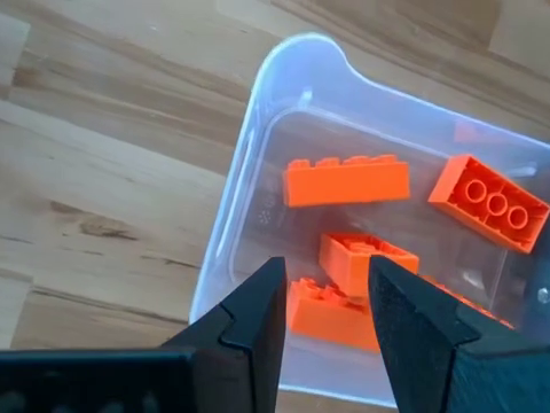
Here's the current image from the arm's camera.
Q: Find the depth of the surface at column 225, row 99.
A: 224mm.
Q: Find the depth of the surface at column 353, row 180.
A: 189mm.
Q: Find the depth of the surface at column 340, row 252.
A: 182mm.
